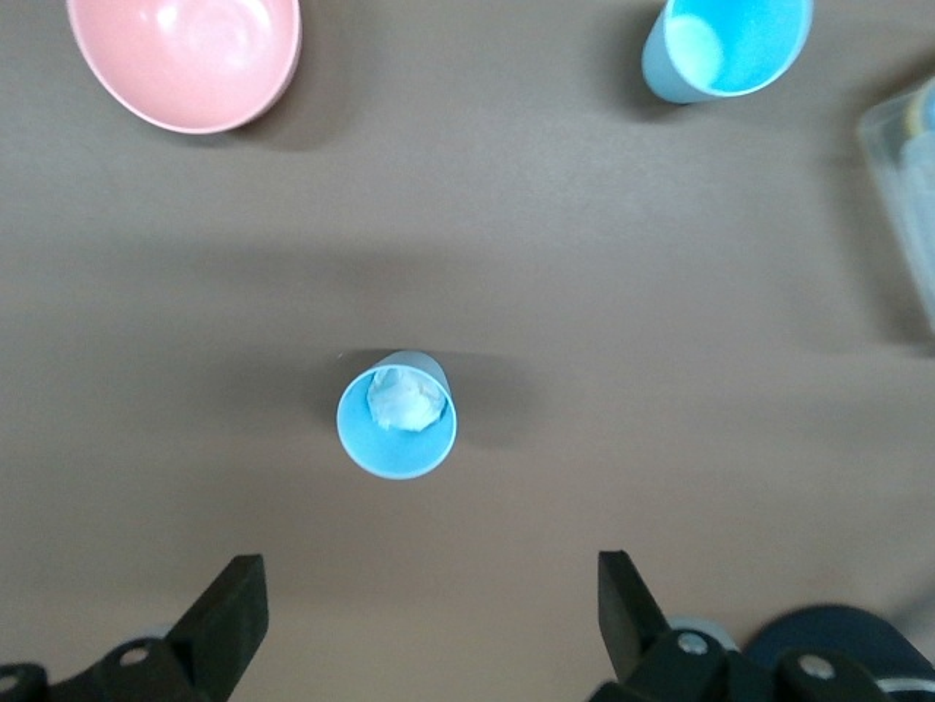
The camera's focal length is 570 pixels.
[request] What's the sideways correction so the jaws line up with the light-blue cup near (395, 454)?
Options: 4.0 cm right | 4.0 cm left
[reply] 4.0 cm left
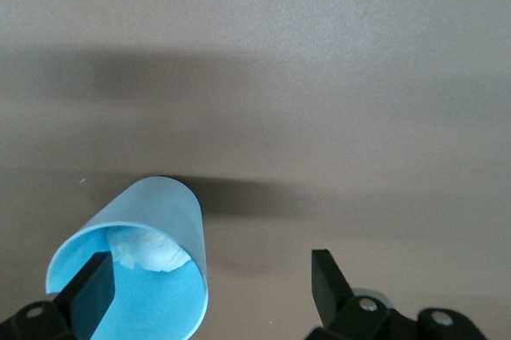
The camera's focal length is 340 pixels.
[request] What's the sideways correction so the jaws line up with the light-blue cup near (155, 305)?
Options: 3.5 cm left | 3.5 cm right
[reply] 3.5 cm left
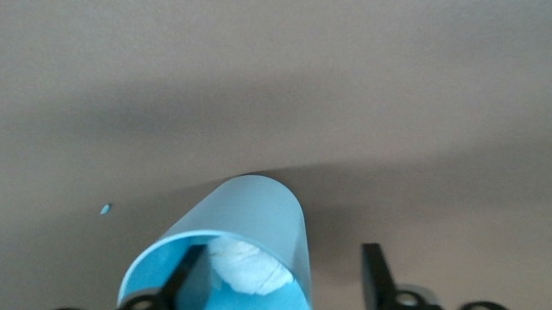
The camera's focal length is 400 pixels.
[request] What's the sideways correction so the jaws line up with the light-blue cup near (253, 210)? Answer in centimeters.
[reply] 1.4 cm left
